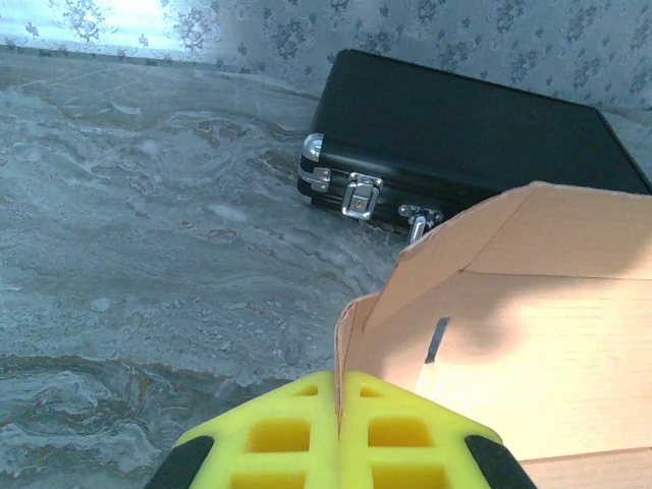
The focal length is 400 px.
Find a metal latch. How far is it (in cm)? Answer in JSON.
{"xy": [363, 188], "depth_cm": 30.2}
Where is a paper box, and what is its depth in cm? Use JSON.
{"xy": [564, 250], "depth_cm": 12.3}
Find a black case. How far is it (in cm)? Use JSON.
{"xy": [411, 143], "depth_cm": 31.8}
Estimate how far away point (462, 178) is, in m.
0.30
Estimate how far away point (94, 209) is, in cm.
30.0
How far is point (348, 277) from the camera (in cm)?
29.6
